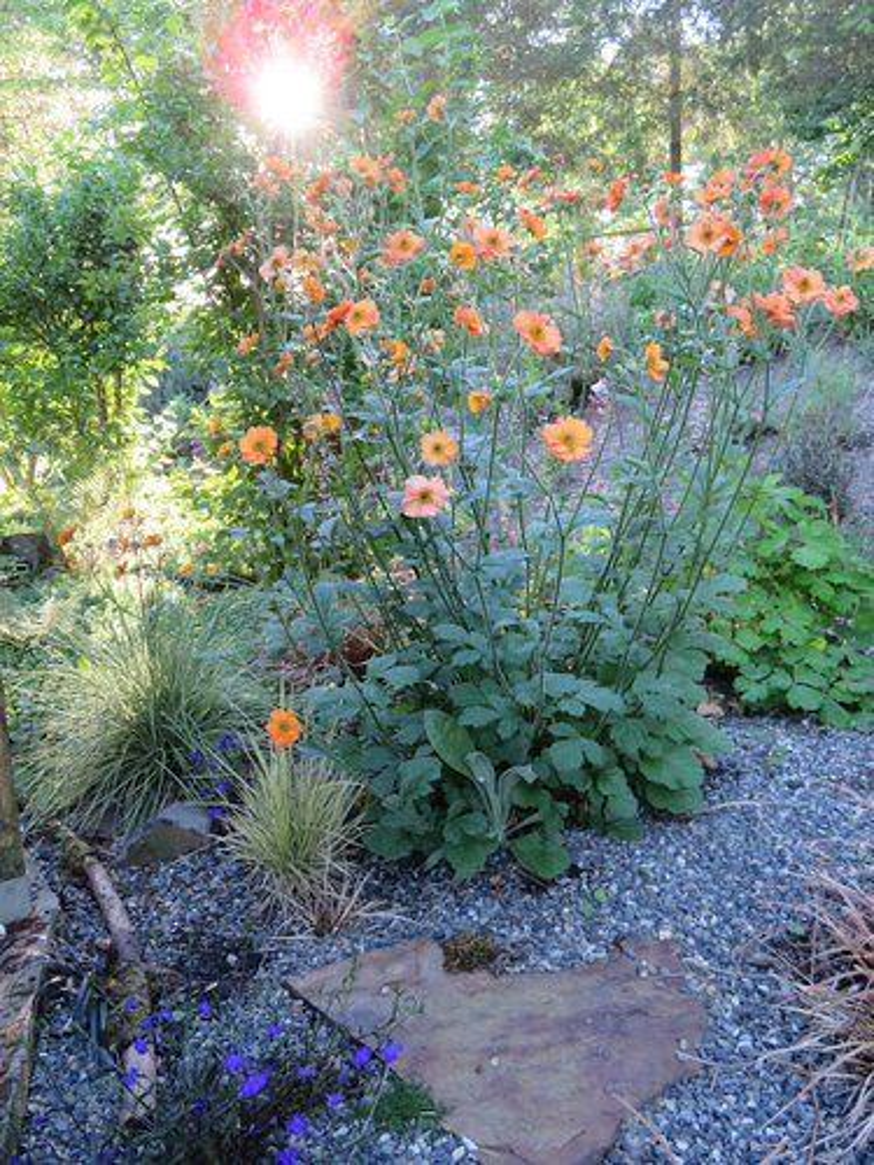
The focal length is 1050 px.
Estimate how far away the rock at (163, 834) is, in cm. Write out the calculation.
Opposite edges: (125, 853), (210, 818)
Physical size ≈ 24.0 cm
Size in the image = sqrt((210 - 125)^2 + (853 - 818)^2) = 92 px
Distance from the camera = focal length * physical size / size in the image = 1050 * 24.0 / 92 = 273.9 cm
